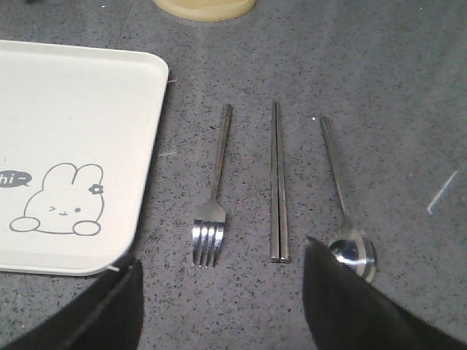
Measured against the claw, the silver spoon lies right.
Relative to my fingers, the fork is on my left.
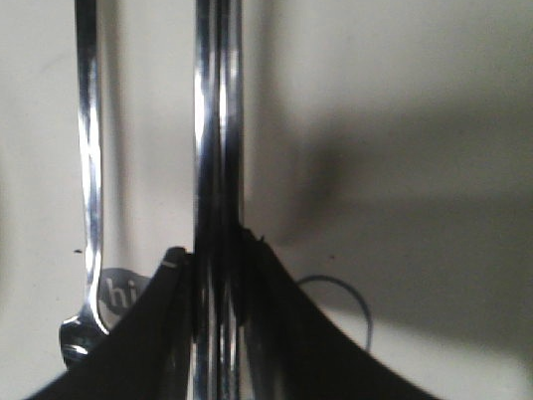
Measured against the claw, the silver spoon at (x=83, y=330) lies left.
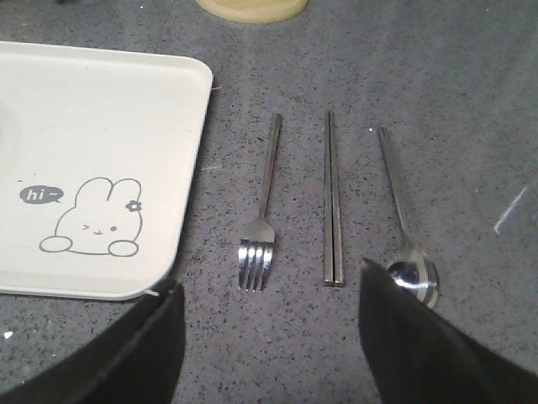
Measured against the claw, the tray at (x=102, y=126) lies left.
